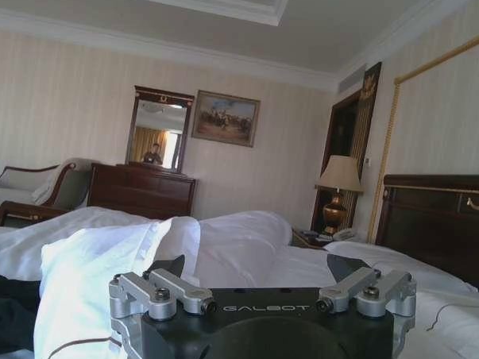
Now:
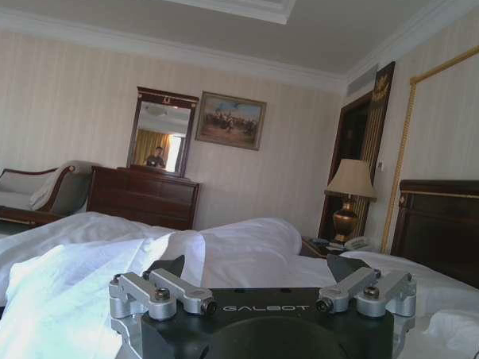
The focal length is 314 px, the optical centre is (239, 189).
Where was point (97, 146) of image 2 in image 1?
[96, 144]
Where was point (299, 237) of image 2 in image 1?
[290, 229]
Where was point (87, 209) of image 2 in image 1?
[88, 204]
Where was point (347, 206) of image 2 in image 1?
[336, 200]
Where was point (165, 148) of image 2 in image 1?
[162, 145]
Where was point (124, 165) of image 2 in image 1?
[122, 162]
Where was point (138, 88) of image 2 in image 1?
[136, 87]
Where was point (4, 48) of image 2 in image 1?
[3, 48]
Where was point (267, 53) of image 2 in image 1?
[260, 53]
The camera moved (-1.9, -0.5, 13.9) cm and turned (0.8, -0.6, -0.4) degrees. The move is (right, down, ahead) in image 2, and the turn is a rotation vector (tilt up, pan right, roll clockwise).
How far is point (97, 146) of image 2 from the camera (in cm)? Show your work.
Match in image 1: (96, 144)
Lens distortion: small
Without the rotation = (96, 144) rotated by (-0.8, 0.6, 0.4) degrees = (101, 148)
Parallax in x = 101 - 97 = 4 px, too small to triangulate
Estimated depth ≈ 377.6 cm
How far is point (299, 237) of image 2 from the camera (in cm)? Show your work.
Match in image 1: (290, 229)
Lens distortion: small
Without the rotation = (290, 229) rotated by (-0.8, 0.6, 0.4) degrees = (293, 234)
Parallax in x = 293 - 299 = -6 px, too small to triangulate
Estimated depth ≈ 203.5 cm
